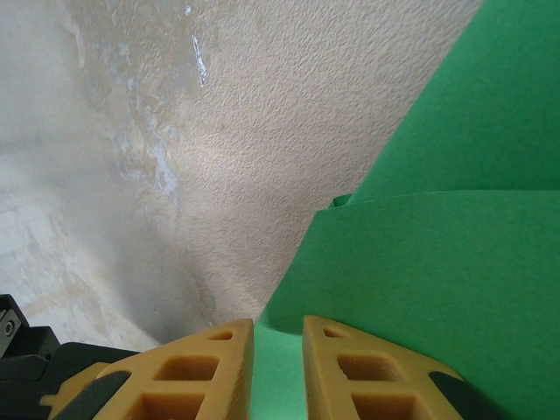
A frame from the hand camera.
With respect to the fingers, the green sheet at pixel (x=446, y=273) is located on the right.
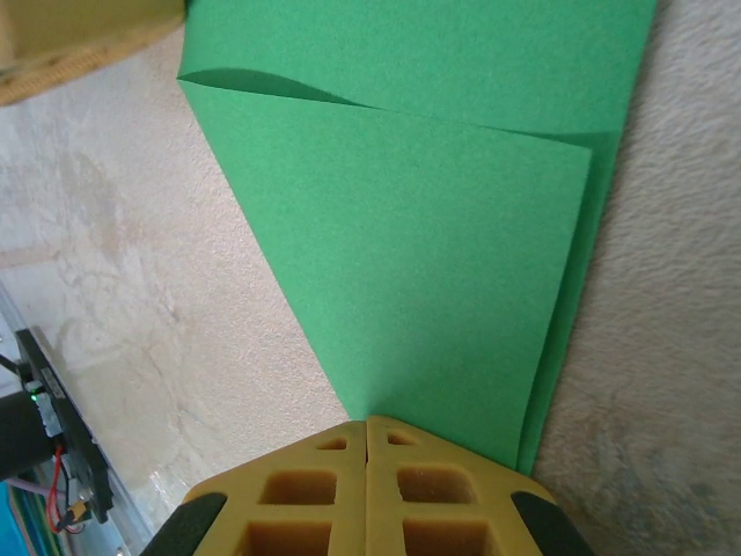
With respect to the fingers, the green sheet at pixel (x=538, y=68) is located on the right.
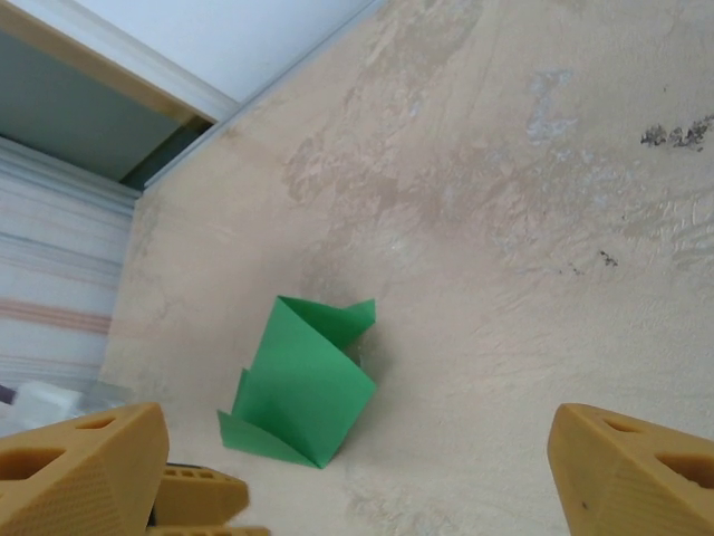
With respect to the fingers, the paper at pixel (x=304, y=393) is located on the left.
